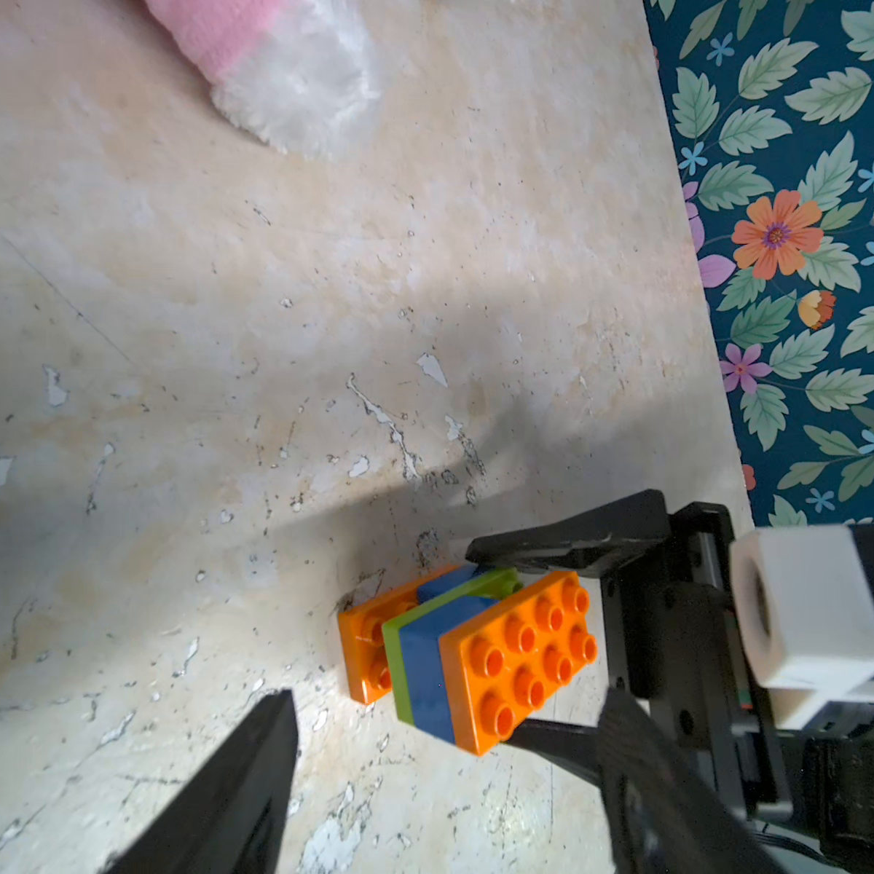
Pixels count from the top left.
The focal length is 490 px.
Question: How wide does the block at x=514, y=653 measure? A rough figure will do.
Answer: Roughly 33 mm.

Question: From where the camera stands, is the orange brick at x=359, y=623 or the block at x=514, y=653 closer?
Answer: The closer one is the block.

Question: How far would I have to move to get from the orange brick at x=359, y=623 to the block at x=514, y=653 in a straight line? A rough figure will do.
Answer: They're about 64 mm apart.

